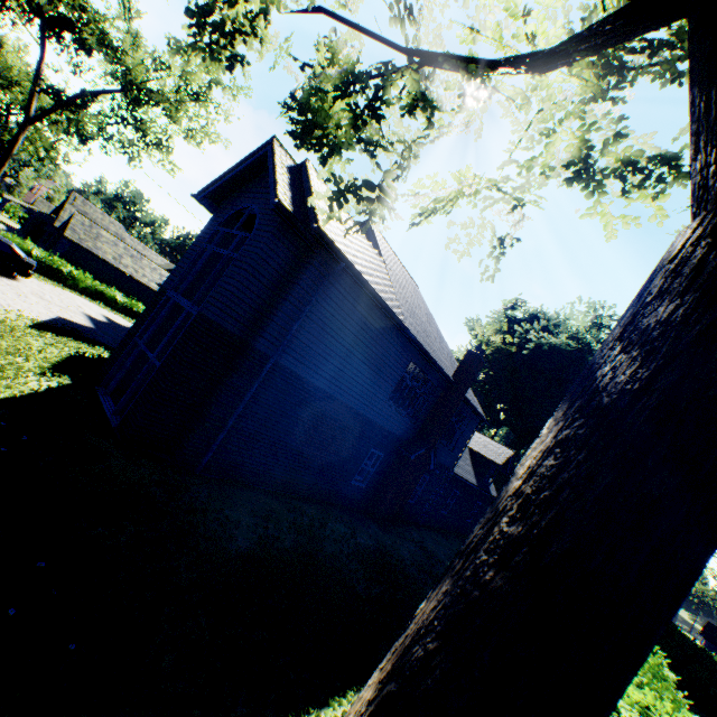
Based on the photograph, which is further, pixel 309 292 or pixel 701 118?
pixel 309 292

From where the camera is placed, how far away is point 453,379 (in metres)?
16.6

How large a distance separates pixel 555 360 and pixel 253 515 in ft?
151

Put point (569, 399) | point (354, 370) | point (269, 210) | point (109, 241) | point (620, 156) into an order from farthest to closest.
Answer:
point (109, 241) > point (354, 370) > point (269, 210) > point (620, 156) > point (569, 399)

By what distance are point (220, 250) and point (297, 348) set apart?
3.64 m

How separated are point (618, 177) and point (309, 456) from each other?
36.7 feet

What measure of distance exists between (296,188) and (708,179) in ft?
33.2

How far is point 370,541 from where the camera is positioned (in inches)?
481

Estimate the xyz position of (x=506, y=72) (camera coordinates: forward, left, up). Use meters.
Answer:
(2.36, -0.98, 1.89)

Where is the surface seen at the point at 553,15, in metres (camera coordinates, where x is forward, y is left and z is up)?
(2.64, -1.44, 2.53)

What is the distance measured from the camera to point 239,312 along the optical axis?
30.2 ft

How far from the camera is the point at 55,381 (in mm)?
9820

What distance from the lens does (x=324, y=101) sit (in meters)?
2.51

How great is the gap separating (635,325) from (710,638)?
277ft

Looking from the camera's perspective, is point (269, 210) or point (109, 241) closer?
point (269, 210)

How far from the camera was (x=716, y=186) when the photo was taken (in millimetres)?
1019

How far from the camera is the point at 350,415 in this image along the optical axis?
1275 cm

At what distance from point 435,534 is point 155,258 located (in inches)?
2258

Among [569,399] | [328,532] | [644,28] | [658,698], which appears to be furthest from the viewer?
[328,532]

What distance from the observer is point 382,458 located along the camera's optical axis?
15.2 meters

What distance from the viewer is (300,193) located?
32.9 ft

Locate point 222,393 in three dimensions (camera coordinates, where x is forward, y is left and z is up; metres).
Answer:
(9.15, 3.47, -0.90)

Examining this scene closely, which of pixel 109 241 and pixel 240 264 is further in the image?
pixel 109 241
